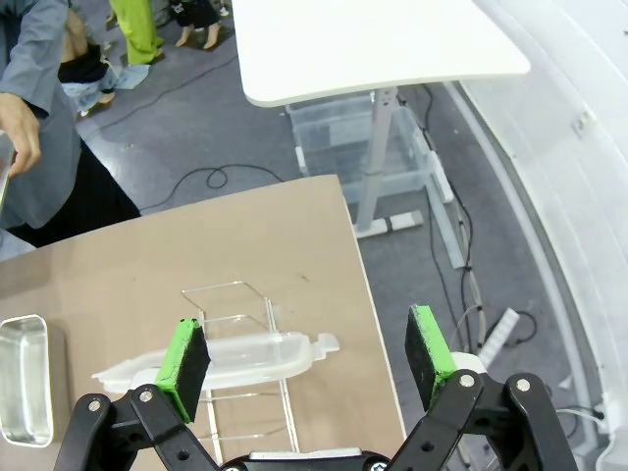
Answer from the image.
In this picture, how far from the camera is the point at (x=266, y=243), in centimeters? Somewhere near 48.8 cm.
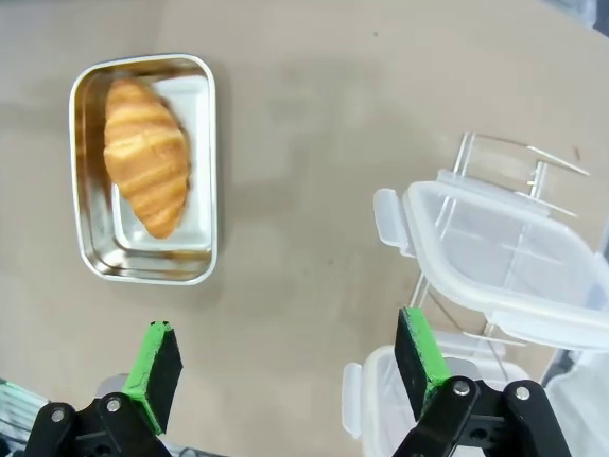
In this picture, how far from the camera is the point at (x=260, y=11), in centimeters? Somewhere near 30.8 cm.
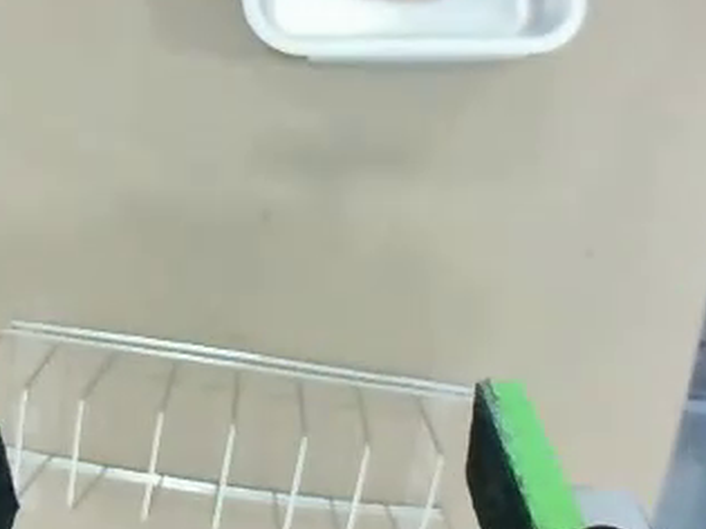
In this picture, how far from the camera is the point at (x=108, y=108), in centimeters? Somewhere near 48.7 cm.
